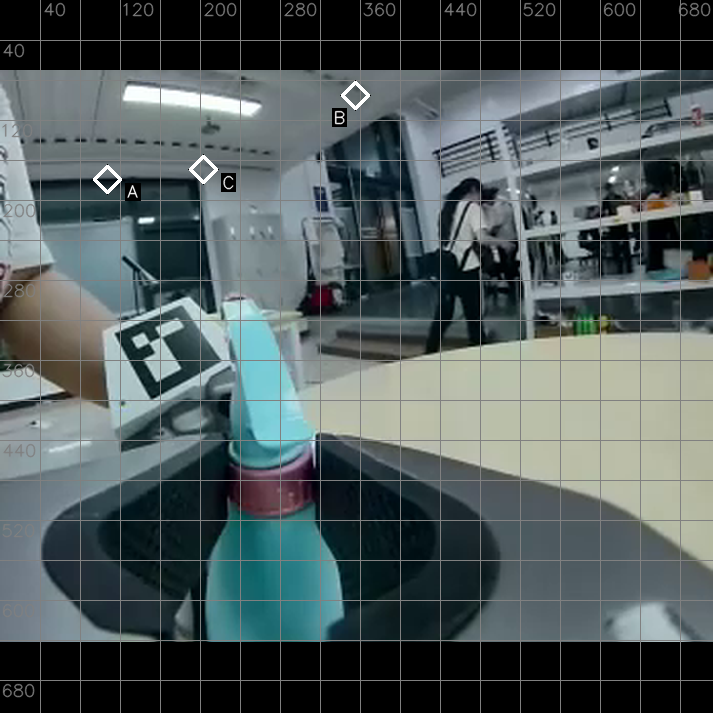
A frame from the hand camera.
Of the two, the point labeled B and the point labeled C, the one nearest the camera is the point labeled B.
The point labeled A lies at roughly 265 centimeters from the camera.
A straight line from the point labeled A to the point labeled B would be 332 centimeters long.
